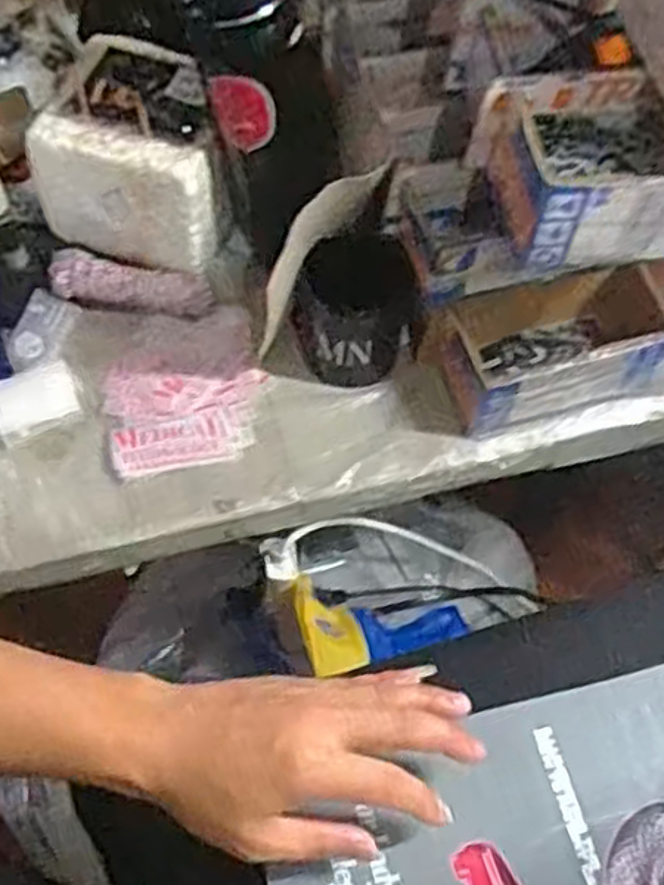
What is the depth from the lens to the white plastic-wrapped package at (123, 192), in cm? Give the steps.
Edge pixels: (28, 166), (220, 214)
True span across the line of sight ~ 16.0 cm
Span in pixels = sqrt((220 - 28)**2 + (214 - 166)**2) = 198 px
Focal length ~ 930 px
Depth = focal length * true span / span in pixels = 930 * 16.0 / 198 = 75.2 cm
